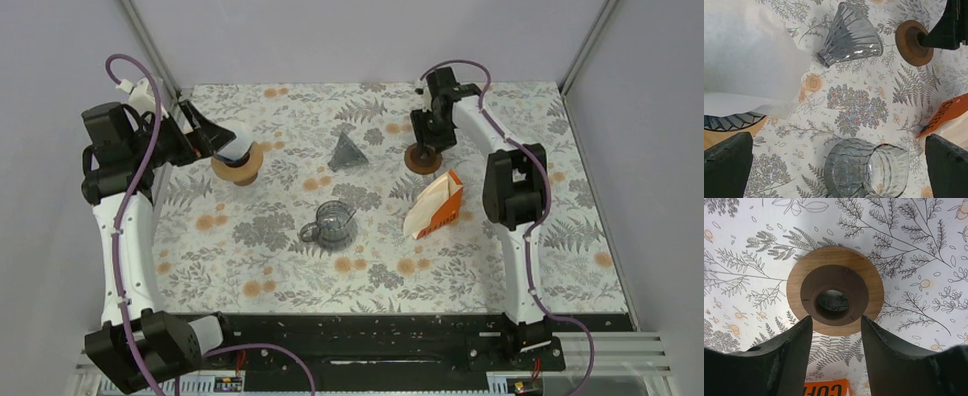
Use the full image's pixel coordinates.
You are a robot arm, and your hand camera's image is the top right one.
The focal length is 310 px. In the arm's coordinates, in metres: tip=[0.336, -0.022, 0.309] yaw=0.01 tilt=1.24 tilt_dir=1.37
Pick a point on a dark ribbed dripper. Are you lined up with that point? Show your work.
Dark ribbed dripper: pixel (852, 40)
Where the gripper would land if lowered straight down: (710, 176)
Error right in the picture ≈ 0.179 m
Error up in the picture ≈ 0.222 m
Picture right, in the arm's axes = (cos(yaw), sin(yaw)) = (cos(0.01), sin(0.01)) = (1.000, 0.010)
Picture up, in the arm's axes = (-sin(yaw), cos(yaw)) = (-0.010, 1.000)
Move = error right * picture right + error up * picture up = 0.179 * (1.000, 0.010) + 0.222 * (-0.010, 1.000) = (0.177, 0.224) m
Target = tip + move = (0.336, -0.022) + (0.177, 0.224) = (0.513, 0.202) m
Distance to move = sqrt(0.177^2 + 0.224^2) = 0.285 m
Lined up (within 0.02 m)? 0.285 >= 0.02, so no
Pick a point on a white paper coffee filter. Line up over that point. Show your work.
White paper coffee filter: pixel (716, 54)
Where the gripper would land if lowered straight down: (710, 176)
Error right in the picture ≈ -0.041 m
Error up in the picture ≈ 0.083 m
Picture right, in the arm's axes = (cos(yaw), sin(yaw)) = (cos(0.01), sin(0.01)) = (1.000, 0.010)
Picture up, in the arm's axes = (-sin(yaw), cos(yaw)) = (-0.010, 1.000)
Move = error right * picture right + error up * picture up = -0.041 * (1.000, 0.010) + 0.083 * (-0.010, 1.000) = (-0.042, 0.083) m
Target = tip + move = (0.336, -0.022) + (-0.042, 0.083) = (0.294, 0.061) m
Distance to move = sqrt((-0.042)^2 + 0.083^2) = 0.093 m
Lined up already (within 0.02 m)? 0.093 >= 0.02, so no
